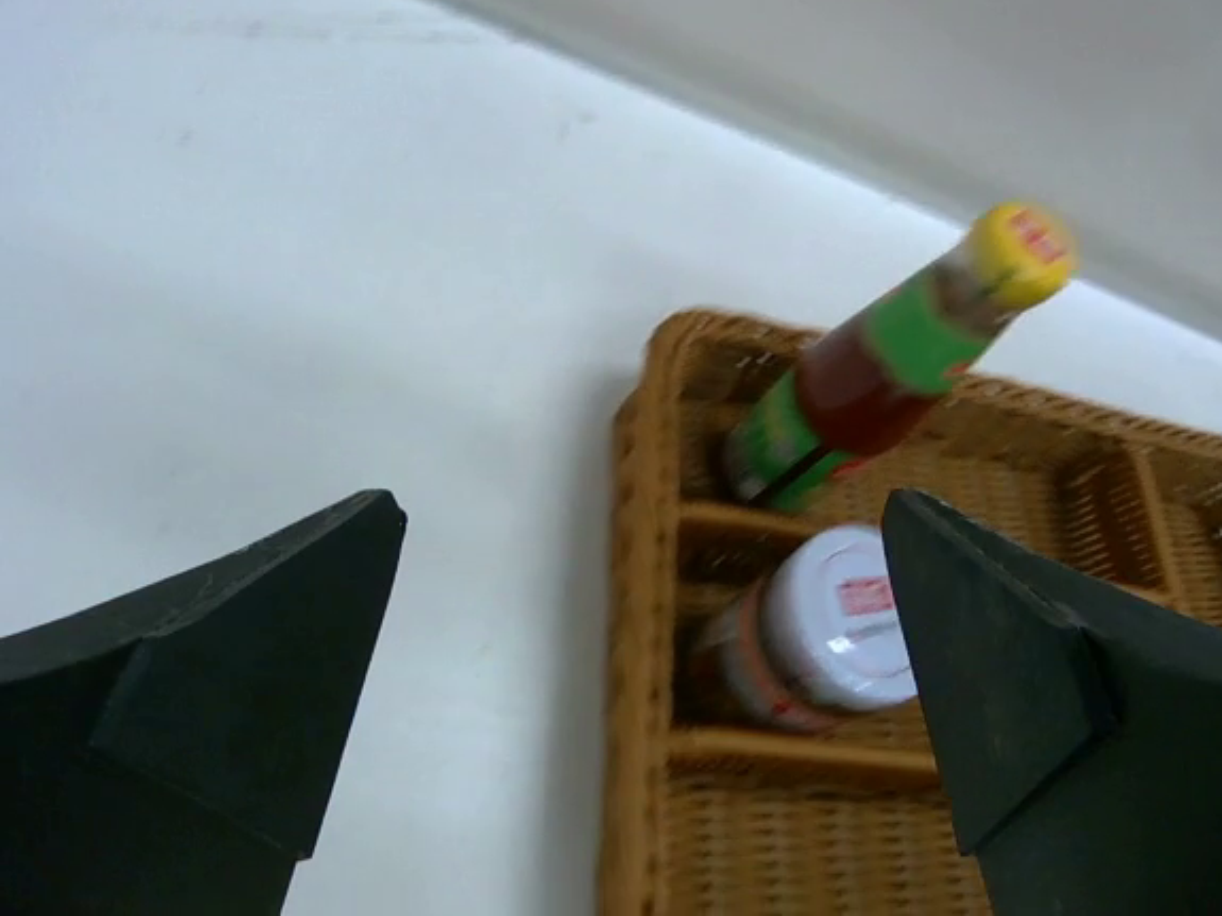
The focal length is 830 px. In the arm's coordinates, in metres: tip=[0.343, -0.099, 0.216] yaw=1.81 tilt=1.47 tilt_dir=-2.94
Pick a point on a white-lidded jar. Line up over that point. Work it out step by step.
White-lidded jar: pixel (804, 651)
Where the gripper would land: (451, 740)
Error right in the picture: about 0.093 m
Error up in the picture: about 0.015 m
Picture right, in the arm's axes = (cos(yaw), sin(yaw)) = (cos(1.81), sin(1.81)) = (-0.237, 0.972)
Picture up, in the arm's axes = (-sin(yaw), cos(yaw)) = (-0.972, -0.237)
Move = error right * picture right + error up * picture up = 0.093 * (-0.237, 0.972) + 0.015 * (-0.972, -0.237) = (-0.037, 0.087) m
Goal = tip + move = (0.343, -0.099) + (-0.037, 0.087) = (0.306, -0.012) m
Distance to move = sqrt((-0.037)^2 + 0.087^2) = 0.095 m
Already lined up (within 0.02 m)? 0.095 >= 0.02, so no
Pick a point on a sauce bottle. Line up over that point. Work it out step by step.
Sauce bottle: pixel (866, 383)
Where the gripper would land: (451, 740)
Error right in the picture: about 0.111 m
Error up in the picture: about 0.107 m
Picture right, in the arm's axes = (cos(yaw), sin(yaw)) = (cos(1.81), sin(1.81)) = (-0.237, 0.972)
Picture up, in the arm's axes = (-sin(yaw), cos(yaw)) = (-0.972, -0.237)
Move = error right * picture right + error up * picture up = 0.111 * (-0.237, 0.972) + 0.107 * (-0.972, -0.237) = (-0.130, 0.083) m
Goal = tip + move = (0.343, -0.099) + (-0.130, 0.083) = (0.213, -0.016) m
Distance to move = sqrt((-0.130)^2 + 0.083^2) = 0.154 m
Already lined up (within 0.02 m)? 0.154 >= 0.02, so no
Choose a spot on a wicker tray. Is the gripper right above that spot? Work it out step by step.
Wicker tray: pixel (725, 819)
Where the gripper would land: (451, 740)
Error right in the picture: about 0.108 m
Error up in the picture: about -0.022 m
Picture right, in the arm's axes = (cos(yaw), sin(yaw)) = (cos(1.81), sin(1.81)) = (-0.237, 0.972)
Picture up, in the arm's axes = (-sin(yaw), cos(yaw)) = (-0.972, -0.237)
Move = error right * picture right + error up * picture up = 0.108 * (-0.237, 0.972) + (-0.022) * (-0.972, -0.237) = (-0.004, 0.110) m
Goal = tip + move = (0.343, -0.099) + (-0.004, 0.110) = (0.339, 0.011) m
Distance to move = sqrt((-0.004)^2 + 0.110^2) = 0.110 m
Lined up (within 0.02 m)? 0.110 >= 0.02, so no
